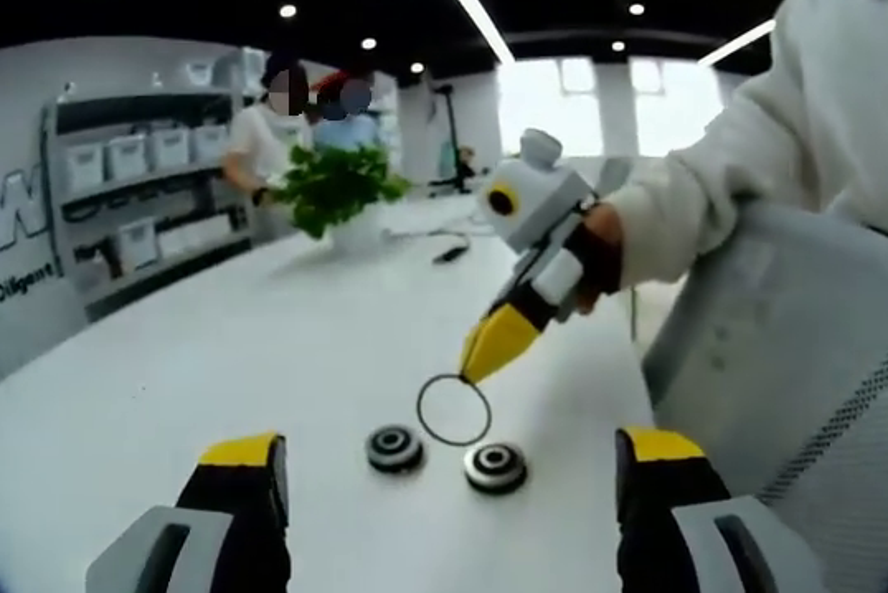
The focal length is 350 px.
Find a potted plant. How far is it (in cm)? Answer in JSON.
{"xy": [334, 189], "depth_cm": 80.0}
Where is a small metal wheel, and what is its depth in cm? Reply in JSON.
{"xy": [393, 446], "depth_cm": 23.2}
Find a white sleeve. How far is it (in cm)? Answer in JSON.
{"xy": [675, 207], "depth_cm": 24.7}
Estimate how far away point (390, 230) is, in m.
1.117
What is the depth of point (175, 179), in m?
1.830
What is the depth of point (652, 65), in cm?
396.7
